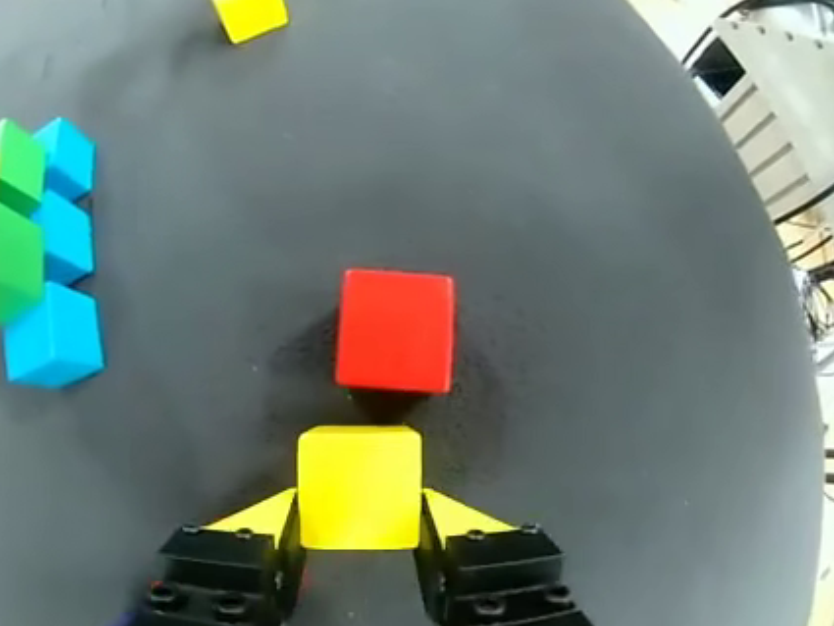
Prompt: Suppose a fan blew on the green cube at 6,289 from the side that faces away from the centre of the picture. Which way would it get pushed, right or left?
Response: right

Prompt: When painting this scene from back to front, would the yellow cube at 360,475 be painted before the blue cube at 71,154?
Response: no

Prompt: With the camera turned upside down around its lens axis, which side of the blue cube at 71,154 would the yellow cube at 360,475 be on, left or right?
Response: left

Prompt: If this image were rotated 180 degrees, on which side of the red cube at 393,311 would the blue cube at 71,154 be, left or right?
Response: right

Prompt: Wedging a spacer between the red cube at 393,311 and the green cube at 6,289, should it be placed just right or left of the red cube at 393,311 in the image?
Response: left

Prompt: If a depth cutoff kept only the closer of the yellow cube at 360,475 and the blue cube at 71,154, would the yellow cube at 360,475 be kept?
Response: yes

